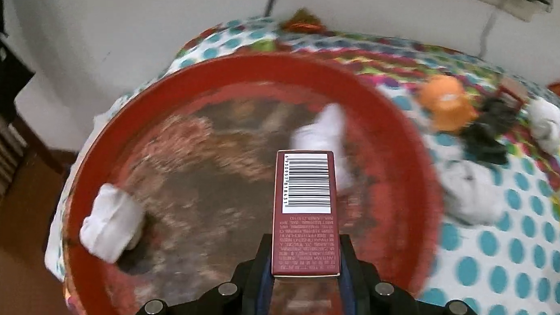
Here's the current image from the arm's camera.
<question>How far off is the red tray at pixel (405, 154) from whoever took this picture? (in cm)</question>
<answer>~20 cm</answer>
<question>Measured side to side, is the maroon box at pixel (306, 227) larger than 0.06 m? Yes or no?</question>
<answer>No</answer>
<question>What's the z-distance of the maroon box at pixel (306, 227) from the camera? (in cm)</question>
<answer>~11 cm</answer>
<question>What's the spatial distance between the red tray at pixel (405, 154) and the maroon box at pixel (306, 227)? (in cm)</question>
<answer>~13 cm</answer>
